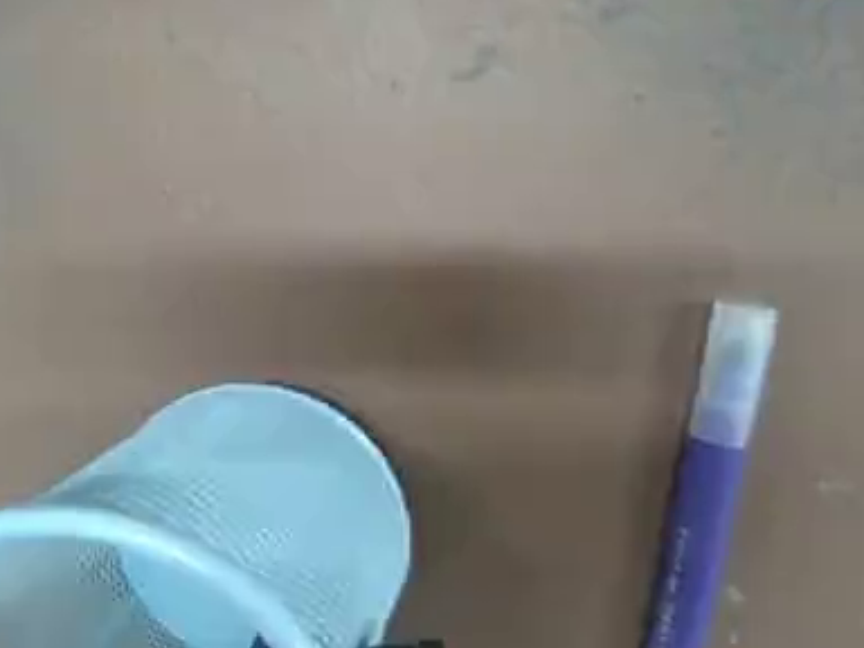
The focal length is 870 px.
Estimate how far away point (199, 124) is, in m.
0.21
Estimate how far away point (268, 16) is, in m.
0.20
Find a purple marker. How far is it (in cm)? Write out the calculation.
Position in the image: (694, 541)
Opposite edges: (665, 527), (729, 541)
Span in the image = √((729 − 665)² + (541 − 527)²) = 66 px
Physical span ≈ 1.7 cm
Distance = focal length × physical span / span in the image = 870 × 1.7 / 66 = 22.4 cm
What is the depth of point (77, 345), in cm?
22.8
